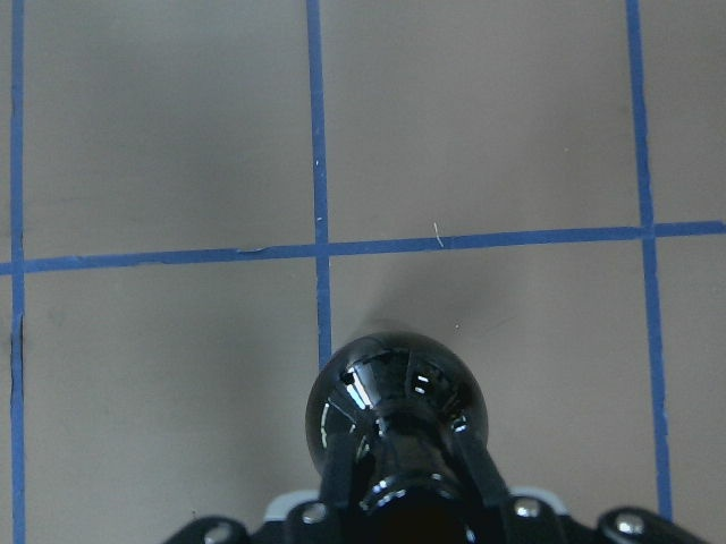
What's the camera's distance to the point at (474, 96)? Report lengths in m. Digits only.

0.399

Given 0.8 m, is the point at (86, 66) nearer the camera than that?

yes

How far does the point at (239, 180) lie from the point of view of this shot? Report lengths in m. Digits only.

0.405

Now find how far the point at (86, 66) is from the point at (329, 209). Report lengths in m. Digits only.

0.229

